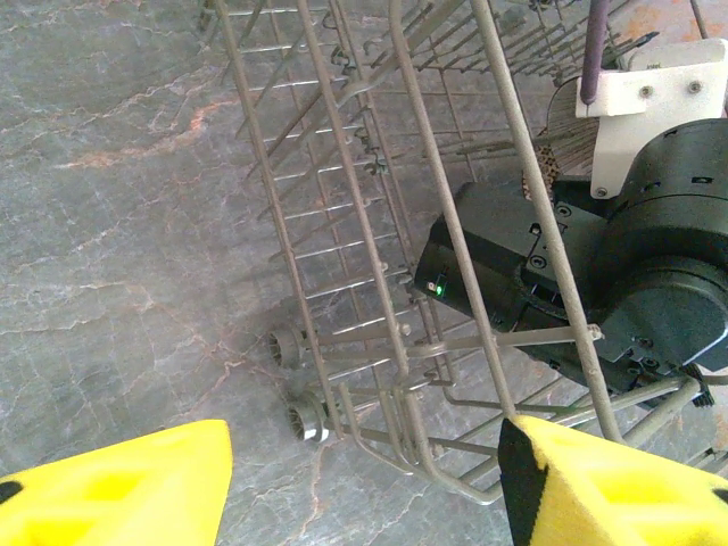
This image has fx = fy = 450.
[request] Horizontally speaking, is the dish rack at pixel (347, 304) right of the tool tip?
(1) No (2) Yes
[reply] (1) No
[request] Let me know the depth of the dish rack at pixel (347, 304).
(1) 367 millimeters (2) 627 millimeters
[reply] (1) 367 millimeters
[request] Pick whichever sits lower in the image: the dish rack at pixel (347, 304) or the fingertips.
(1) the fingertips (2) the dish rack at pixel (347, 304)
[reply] (1) the fingertips
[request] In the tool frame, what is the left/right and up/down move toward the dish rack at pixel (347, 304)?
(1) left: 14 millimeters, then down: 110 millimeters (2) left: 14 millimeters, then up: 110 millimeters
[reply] (1) left: 14 millimeters, then down: 110 millimeters
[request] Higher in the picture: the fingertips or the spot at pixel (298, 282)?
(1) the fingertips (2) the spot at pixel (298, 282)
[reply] (2) the spot at pixel (298, 282)
